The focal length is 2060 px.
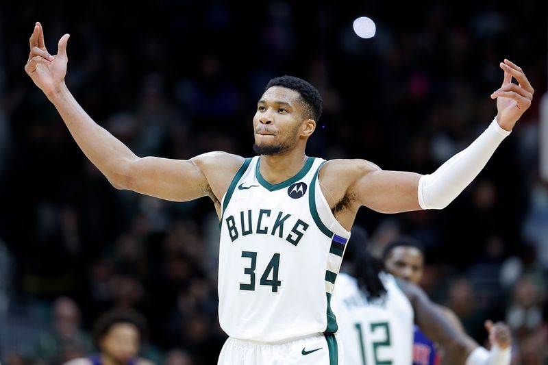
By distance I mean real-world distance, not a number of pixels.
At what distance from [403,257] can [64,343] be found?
278 inches

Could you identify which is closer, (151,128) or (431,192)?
(431,192)

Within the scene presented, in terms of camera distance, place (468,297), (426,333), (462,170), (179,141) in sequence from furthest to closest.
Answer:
(179,141)
(468,297)
(426,333)
(462,170)

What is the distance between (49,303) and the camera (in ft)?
83.4

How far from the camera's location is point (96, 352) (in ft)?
73.1

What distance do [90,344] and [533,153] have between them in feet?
20.9

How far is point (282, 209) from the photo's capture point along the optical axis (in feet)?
35.4

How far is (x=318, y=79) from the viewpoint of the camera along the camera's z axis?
27.8m

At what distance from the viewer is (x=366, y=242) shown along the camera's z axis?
596 inches

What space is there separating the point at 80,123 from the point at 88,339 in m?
12.3

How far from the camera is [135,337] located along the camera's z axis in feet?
55.7

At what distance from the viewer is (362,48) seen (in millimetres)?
27906

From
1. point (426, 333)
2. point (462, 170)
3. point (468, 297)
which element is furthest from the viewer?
point (468, 297)

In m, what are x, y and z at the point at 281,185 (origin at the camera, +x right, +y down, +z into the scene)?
(0.04, 0.01, 11.05)

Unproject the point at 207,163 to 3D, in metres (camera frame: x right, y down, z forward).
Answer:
(-0.37, -0.11, 11.46)

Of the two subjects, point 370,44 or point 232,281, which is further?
point 370,44

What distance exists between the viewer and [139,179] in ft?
37.2

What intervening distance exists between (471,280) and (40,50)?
12956 millimetres

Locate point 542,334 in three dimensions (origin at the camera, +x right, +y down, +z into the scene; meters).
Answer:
(2.79, 1.58, 21.37)

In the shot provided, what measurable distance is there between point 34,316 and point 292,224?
13.9 metres

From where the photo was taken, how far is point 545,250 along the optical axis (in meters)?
24.4

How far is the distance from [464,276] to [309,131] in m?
13.2
